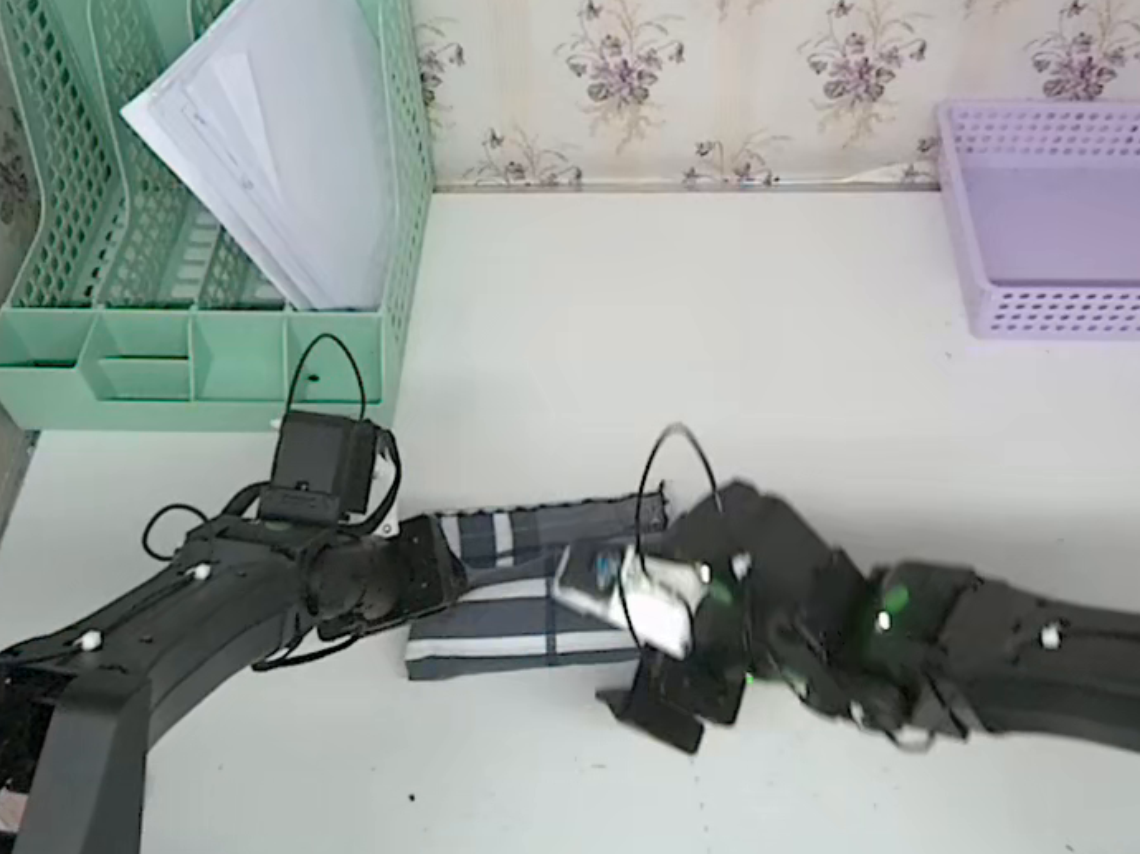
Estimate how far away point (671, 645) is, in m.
0.725
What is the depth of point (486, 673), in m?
0.892
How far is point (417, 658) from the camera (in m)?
0.882
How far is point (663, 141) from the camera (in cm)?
123.3
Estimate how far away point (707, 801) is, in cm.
85.0
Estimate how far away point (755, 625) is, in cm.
65.6
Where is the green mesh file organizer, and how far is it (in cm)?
(139, 299), 110.1 cm
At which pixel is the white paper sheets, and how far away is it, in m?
(270, 109), 0.970 m
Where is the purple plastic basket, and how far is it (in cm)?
(1071, 218), 123.5 cm
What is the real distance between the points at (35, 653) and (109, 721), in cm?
6.9
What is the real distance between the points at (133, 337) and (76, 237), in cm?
16.7
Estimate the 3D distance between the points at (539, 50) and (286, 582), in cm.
65.2
